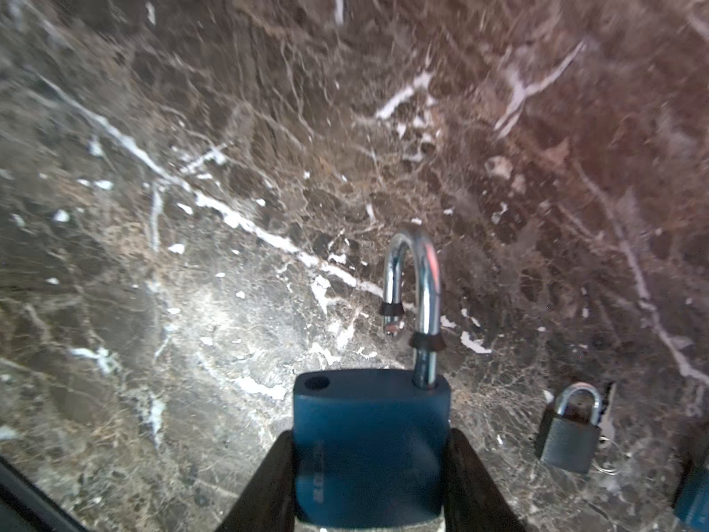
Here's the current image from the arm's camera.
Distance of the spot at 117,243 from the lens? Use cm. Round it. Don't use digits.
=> Eighteen centimetres
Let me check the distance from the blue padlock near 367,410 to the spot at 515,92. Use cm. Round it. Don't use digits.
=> Nineteen centimetres
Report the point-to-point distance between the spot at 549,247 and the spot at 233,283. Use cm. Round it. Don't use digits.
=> Twenty centimetres
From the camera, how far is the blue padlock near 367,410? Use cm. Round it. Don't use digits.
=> Eight centimetres
